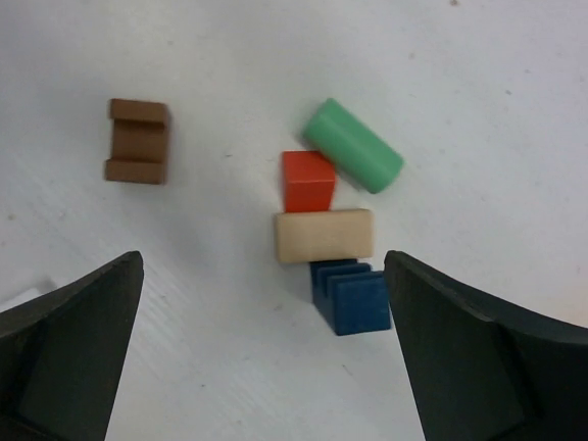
Numbering them 1 and 2 from the left in this photo, which gets number 1, the brown notched block located at (x=142, y=124) or the blue block located at (x=350, y=293)?
the brown notched block
Which way does the brown notched block located at (x=142, y=124) slide in the picture if it's pulled away from the plain wood block located at (x=321, y=236), right or left?
left
Suppose the image is rotated 180 degrees. Which of the plain wood block located at (x=321, y=236) or the green cylinder located at (x=335, y=132) would end up nearer the bottom edge?
the green cylinder
Viewed upside down, would the green cylinder located at (x=335, y=132) look lower in the photo than the blue block located at (x=350, y=293)?
yes
